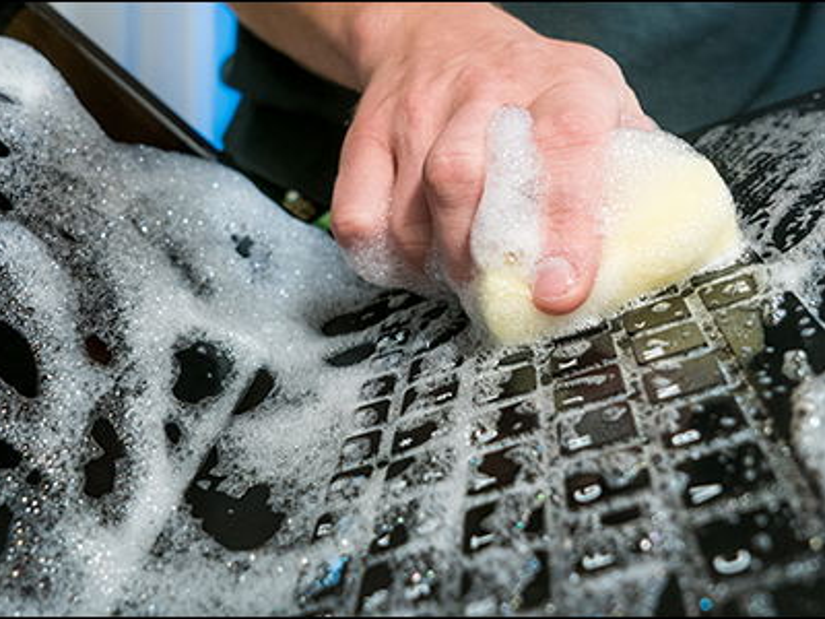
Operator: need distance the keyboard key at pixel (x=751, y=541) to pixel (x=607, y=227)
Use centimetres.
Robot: roughly 9.7 cm
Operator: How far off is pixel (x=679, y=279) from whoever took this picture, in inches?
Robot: roughly 9.2 in
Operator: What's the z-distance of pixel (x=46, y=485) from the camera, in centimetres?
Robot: roughly 22.2 cm
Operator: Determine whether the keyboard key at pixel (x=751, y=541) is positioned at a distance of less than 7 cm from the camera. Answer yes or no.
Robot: no
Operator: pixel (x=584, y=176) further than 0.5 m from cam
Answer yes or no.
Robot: no
